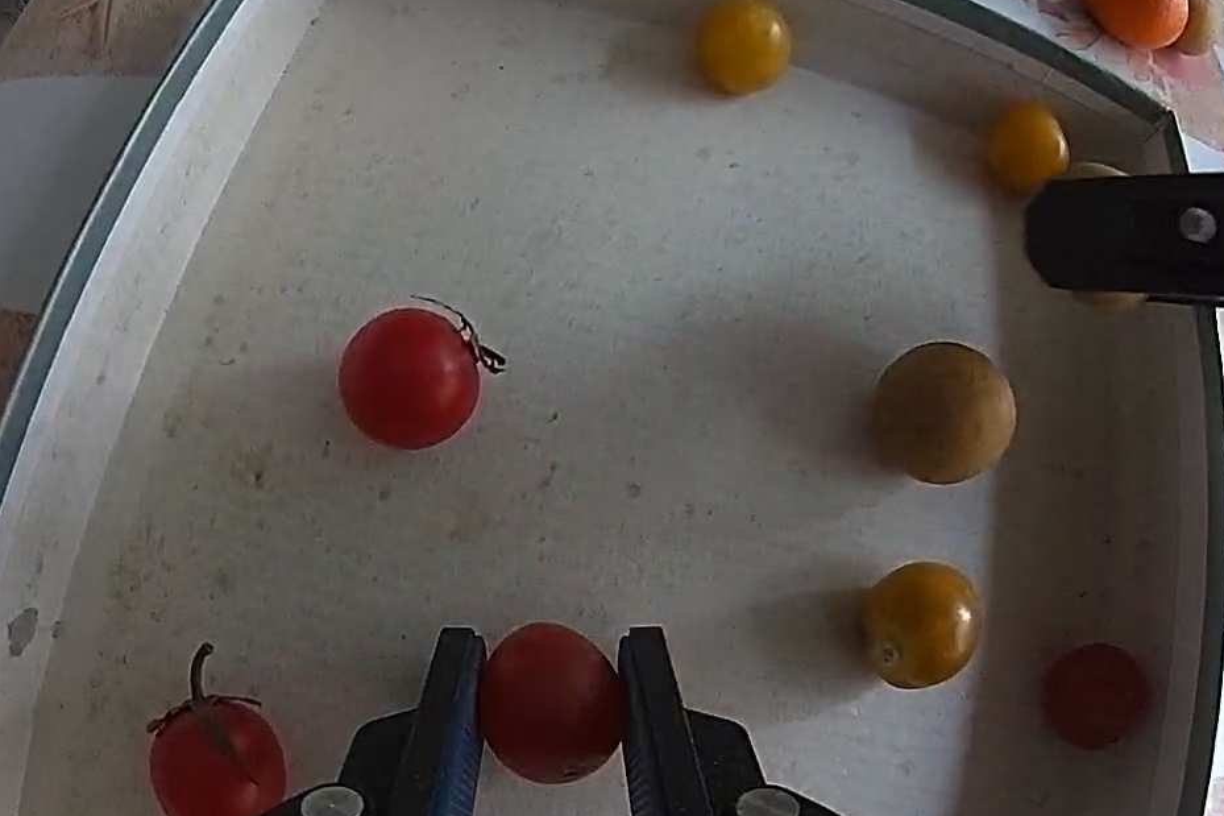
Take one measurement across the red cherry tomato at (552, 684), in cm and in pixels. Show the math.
Actual size ≈ 2.5 cm
Opposite edges: (552, 622), (552, 785)
Size in pixels = 785 - 622 = 163 px
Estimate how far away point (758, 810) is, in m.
0.078
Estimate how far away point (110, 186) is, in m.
0.118
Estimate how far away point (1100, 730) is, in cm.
12.4
